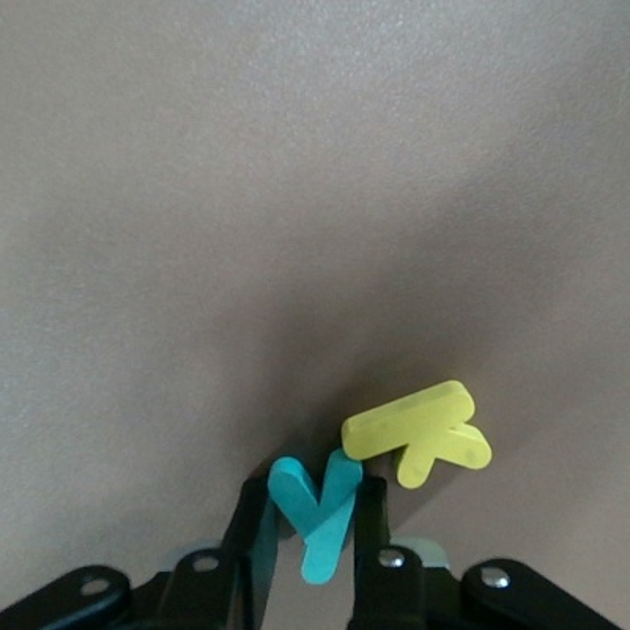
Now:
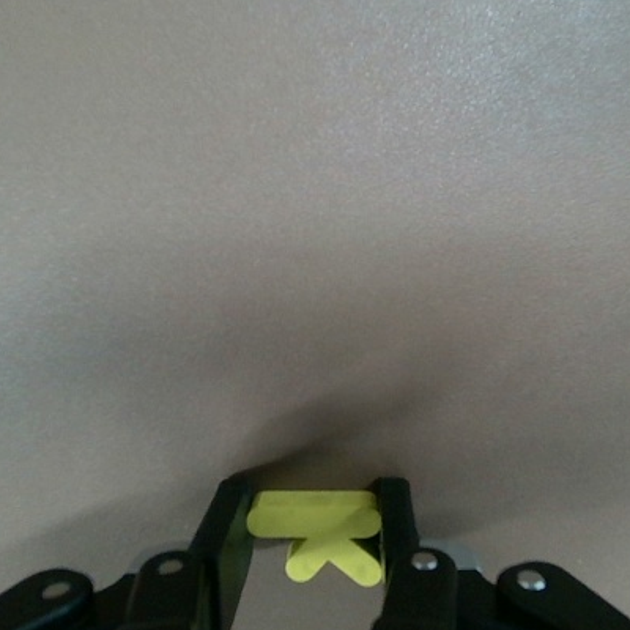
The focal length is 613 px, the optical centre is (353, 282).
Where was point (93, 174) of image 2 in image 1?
[55, 174]
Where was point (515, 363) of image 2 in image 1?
[538, 203]
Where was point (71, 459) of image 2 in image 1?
[147, 461]
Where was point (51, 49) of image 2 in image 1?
out of view
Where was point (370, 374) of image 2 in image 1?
[402, 267]
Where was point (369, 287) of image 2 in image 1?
[369, 182]
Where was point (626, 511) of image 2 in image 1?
out of view
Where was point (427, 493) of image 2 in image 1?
[499, 362]
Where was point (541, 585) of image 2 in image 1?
on the gripper
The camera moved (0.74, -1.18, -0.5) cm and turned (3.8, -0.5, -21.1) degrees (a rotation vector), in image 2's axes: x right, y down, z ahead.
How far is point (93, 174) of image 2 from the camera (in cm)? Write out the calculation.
Match in image 1: (55, 174)
Lens distortion: small
With the camera's turn undone = (55, 174) rotated by (-3.8, 0.5, 21.1) degrees = (116, 118)
Disparity in y = 118 − 174 = -56 px
Pixels from centre = 118 − 282 = -164 px
Depth = (focal length × move down − pixels from centre × move ahead) ÷ disparity = (613 × (-1.18) − (-164) × (-0.5)) ÷ (-56) = (-723.34 − 82) ÷ (-56) = -805.34 ÷ (-56) = 14.4 cm
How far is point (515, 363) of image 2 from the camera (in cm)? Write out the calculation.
Match in image 1: (538, 203)
Lens distortion: small
With the camera's turn undone = (538, 203) rotated by (-3.8, 0.5, 21.1) degrees = (552, 316)
Disparity in y = 316 − 363 = -47 px
Pixels from centre = 316 − 282 = 34 px
Depth = (focal length × move down − pixels from centre × move ahead) ÷ disparity = (613 × (-1.18) − 34 × (-0.5)) ÷ (-47) = (-723.34 − (-17)) ÷ (-47) = -706.34 ÷ (-47) = 15.0 cm
